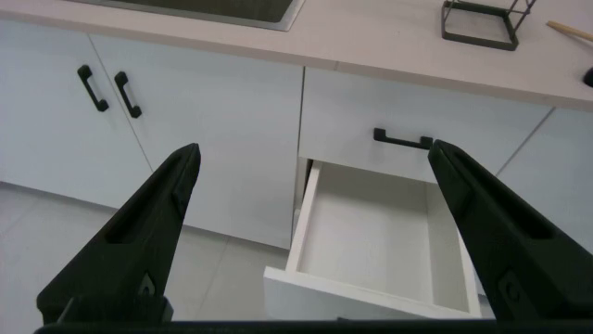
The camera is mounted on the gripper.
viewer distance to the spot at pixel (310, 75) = 493 mm.
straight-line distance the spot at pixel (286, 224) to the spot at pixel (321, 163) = 253 mm.
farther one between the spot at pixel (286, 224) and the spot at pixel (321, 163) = The spot at pixel (286, 224).
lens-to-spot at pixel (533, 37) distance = 550 mm.
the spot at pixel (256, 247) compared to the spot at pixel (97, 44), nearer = The spot at pixel (97, 44).
